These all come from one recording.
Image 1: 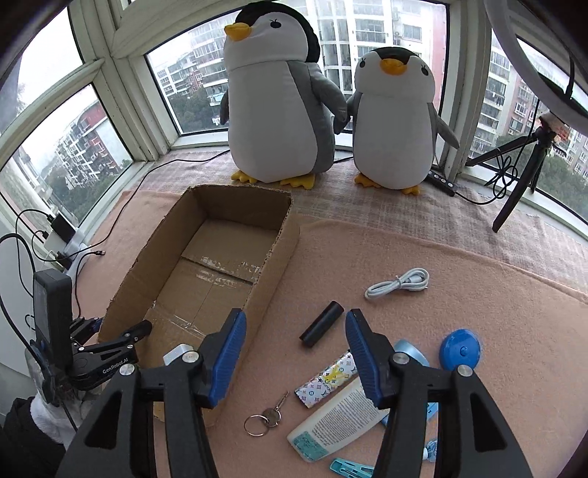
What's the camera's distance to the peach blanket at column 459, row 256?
The peach blanket at column 459, row 256 sits about 0.23 metres away.
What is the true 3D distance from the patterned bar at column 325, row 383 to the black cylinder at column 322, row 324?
0.06 metres or so.
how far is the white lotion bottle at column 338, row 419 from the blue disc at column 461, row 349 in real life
Close to 0.14 metres.
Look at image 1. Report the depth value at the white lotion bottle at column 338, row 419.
0.15 metres, roughly.
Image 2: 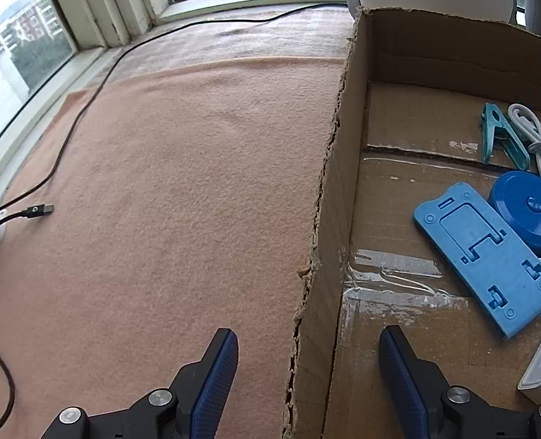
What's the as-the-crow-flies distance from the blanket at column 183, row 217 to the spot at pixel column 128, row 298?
approx 0.06 metres
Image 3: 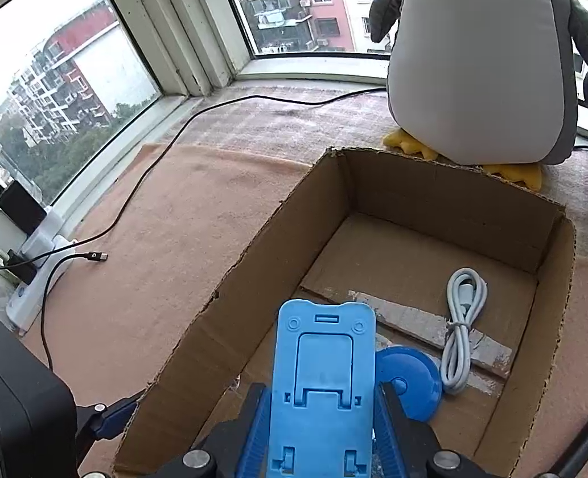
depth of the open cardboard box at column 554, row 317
The open cardboard box at column 554, row 317 sits about 0.14 metres away.
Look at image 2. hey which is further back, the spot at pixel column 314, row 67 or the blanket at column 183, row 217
The spot at pixel column 314, row 67 is more distant.
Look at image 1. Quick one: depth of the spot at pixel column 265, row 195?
I'd say 0.27 metres.
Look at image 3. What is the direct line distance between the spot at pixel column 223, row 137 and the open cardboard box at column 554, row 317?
Looks like 0.39 metres.
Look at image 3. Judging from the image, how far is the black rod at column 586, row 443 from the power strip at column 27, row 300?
Somewhere around 0.52 metres.
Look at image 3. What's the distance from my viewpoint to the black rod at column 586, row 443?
About 0.12 metres.
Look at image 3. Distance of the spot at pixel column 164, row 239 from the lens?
Depth: 0.33 metres.
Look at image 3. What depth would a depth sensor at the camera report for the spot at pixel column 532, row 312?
0.18 metres or so.
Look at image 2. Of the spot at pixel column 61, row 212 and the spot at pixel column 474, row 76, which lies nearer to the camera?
The spot at pixel column 474, row 76, I think.
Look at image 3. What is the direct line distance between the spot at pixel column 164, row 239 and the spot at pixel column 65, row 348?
That's roughly 0.15 metres.
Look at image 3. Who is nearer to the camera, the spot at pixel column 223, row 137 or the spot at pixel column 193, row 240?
The spot at pixel column 193, row 240 is nearer the lens.
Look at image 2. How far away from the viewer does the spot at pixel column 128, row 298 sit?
About 0.17 metres from the camera.
